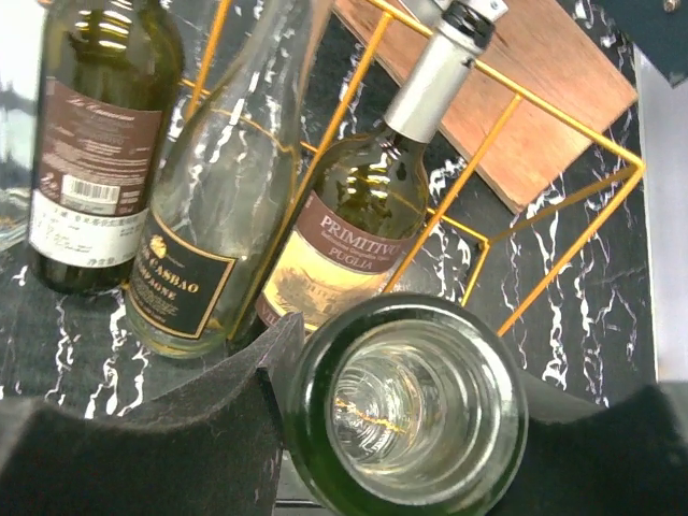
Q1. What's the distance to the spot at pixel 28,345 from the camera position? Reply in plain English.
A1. 383 mm, roughly.

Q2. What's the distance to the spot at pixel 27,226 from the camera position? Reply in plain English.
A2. The depth is 347 mm.

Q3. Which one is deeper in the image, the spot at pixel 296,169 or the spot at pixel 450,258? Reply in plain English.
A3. The spot at pixel 450,258.

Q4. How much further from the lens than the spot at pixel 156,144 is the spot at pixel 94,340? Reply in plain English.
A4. Just about 89 mm.

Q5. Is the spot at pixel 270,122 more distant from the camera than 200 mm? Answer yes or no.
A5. Yes.

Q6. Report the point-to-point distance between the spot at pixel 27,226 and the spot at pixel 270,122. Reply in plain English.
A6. Looks like 208 mm.

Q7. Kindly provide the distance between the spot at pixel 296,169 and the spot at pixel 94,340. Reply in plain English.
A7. Best guess: 232 mm.

